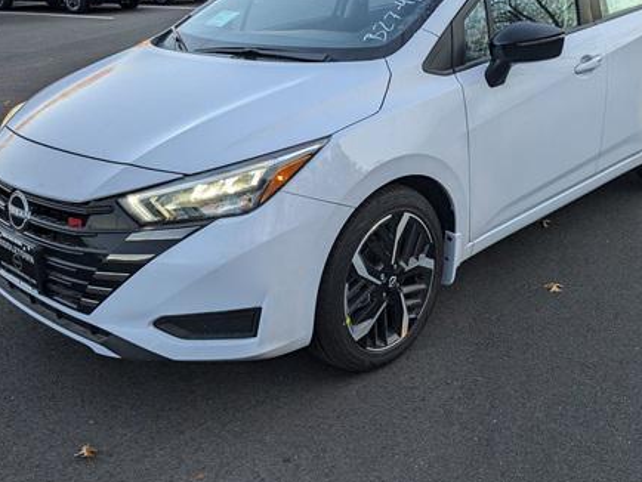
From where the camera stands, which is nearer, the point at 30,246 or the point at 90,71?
the point at 30,246

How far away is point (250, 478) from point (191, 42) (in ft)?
6.93

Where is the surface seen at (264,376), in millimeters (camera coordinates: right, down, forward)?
(-229, 543, 3100)

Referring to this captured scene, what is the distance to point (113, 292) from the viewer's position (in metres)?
2.54

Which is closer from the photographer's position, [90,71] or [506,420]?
[506,420]

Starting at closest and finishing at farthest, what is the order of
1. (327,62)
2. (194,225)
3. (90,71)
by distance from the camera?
1. (194,225)
2. (327,62)
3. (90,71)

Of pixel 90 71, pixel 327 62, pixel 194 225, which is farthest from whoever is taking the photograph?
pixel 90 71

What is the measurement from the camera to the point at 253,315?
256cm

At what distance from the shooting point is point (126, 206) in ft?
8.13

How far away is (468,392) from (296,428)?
2.23 feet

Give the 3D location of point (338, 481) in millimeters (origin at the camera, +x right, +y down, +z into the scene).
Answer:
(55, 779, 2521)

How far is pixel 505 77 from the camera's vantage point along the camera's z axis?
318 centimetres

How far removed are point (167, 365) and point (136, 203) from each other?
96 centimetres

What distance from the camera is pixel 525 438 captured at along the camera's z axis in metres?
2.68

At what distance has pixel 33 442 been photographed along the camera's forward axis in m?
2.74

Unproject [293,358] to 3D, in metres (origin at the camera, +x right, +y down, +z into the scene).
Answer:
(-0.11, 0.49, 3.20)

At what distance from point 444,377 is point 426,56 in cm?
128

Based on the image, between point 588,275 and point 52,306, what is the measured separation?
257 centimetres

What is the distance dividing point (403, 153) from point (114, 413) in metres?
1.45

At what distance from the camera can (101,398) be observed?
2974 millimetres

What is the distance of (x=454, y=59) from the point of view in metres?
3.10

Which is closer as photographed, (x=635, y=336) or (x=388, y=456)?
(x=388, y=456)

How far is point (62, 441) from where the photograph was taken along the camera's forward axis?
8.99 feet
